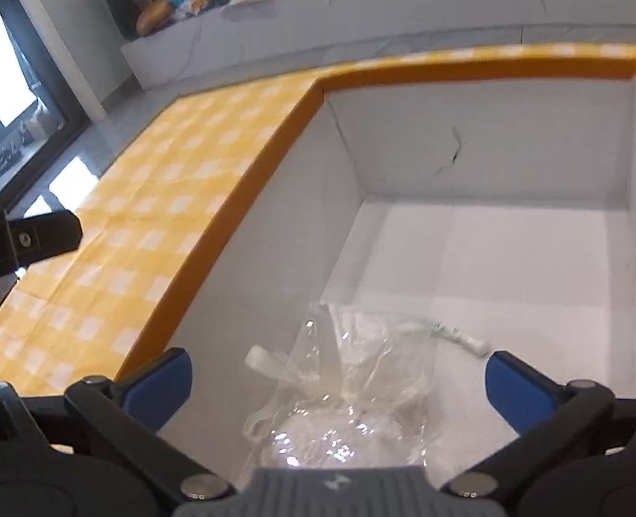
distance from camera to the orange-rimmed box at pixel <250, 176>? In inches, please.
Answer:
Around 9.5 in.
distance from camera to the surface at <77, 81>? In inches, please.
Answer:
Around 88.6 in.
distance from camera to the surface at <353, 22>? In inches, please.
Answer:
Around 65.7 in.
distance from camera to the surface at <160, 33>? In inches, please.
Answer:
Around 80.8 in.
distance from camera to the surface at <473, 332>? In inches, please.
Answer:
Around 10.0 in.
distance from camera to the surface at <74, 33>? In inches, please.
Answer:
Around 83.4 in.
